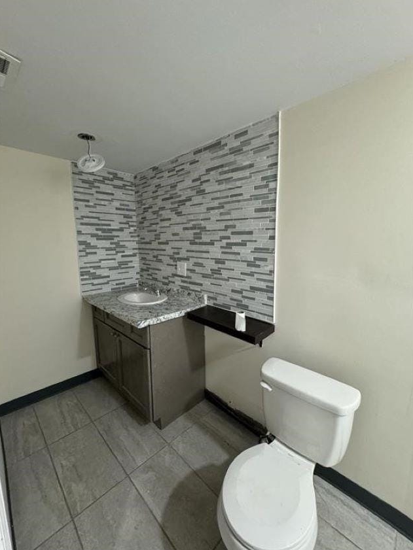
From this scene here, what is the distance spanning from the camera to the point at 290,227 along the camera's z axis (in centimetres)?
125

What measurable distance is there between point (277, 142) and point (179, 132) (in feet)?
2.09

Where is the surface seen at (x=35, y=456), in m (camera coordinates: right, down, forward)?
(-1.08, 1.15, 1.42)

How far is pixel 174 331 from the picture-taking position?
1.58 m

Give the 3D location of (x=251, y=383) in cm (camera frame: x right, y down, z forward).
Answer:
(31, 76, 155)

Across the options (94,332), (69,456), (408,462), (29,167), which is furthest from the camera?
(94,332)

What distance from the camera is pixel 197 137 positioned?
4.95 ft

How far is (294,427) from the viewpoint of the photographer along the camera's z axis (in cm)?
109

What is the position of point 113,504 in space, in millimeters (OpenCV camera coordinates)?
(-484, 1194, 1165)

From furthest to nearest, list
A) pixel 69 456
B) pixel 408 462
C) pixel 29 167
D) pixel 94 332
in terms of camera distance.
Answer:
pixel 94 332 > pixel 29 167 > pixel 69 456 > pixel 408 462

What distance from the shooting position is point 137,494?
1212mm

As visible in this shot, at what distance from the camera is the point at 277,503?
0.86m

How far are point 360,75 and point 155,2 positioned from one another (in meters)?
0.88

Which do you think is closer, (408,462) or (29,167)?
(408,462)

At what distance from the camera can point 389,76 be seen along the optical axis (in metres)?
0.91

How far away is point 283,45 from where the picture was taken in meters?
0.81

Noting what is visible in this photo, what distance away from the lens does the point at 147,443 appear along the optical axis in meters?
1.51

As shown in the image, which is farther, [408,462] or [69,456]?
[69,456]

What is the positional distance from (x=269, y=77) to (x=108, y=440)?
229cm

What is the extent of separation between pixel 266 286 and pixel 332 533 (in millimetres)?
1207

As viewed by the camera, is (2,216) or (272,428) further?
(2,216)

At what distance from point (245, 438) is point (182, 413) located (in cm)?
50

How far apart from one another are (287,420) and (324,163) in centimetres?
129
